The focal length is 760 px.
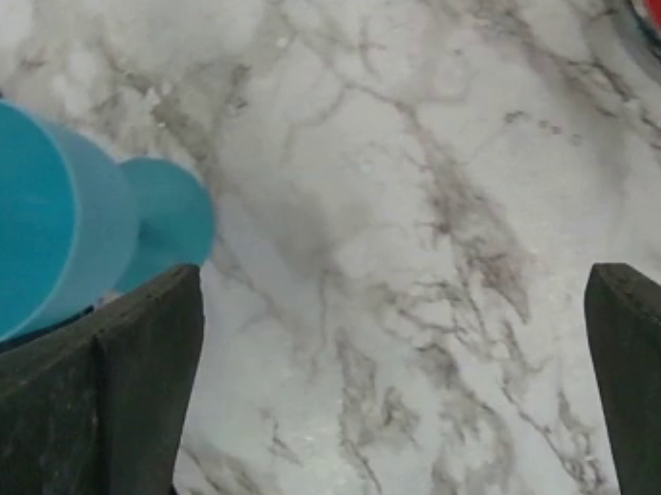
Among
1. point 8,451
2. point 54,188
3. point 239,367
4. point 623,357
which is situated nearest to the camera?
point 8,451

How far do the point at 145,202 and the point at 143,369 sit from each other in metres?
0.30

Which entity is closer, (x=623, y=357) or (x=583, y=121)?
(x=623, y=357)

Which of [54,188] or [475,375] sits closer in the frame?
[54,188]

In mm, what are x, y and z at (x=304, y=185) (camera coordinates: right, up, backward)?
(-13, 34, -412)

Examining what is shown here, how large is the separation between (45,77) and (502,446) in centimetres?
31.7

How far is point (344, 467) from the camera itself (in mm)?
412

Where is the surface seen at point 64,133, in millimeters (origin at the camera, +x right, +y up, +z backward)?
(-91, 40, -272)

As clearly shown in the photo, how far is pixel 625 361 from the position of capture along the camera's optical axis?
0.390 ft

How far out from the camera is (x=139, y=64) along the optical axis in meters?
0.42

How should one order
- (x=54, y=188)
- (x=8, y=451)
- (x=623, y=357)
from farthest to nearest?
(x=54, y=188), (x=623, y=357), (x=8, y=451)

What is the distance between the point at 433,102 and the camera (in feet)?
1.32

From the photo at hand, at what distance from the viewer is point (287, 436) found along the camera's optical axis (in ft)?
1.36

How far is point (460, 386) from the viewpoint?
404 millimetres

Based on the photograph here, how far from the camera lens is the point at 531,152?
39.6cm

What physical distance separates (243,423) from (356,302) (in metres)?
0.09

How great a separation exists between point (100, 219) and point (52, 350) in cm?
17.4

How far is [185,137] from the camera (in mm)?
419

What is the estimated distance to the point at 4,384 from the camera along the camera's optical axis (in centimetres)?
9.5

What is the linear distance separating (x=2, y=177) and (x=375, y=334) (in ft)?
0.64

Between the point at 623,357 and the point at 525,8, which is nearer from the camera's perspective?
the point at 623,357

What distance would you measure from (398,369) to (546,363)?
0.259ft

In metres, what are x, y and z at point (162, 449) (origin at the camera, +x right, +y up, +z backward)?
(-0.027, -0.033, -0.132)
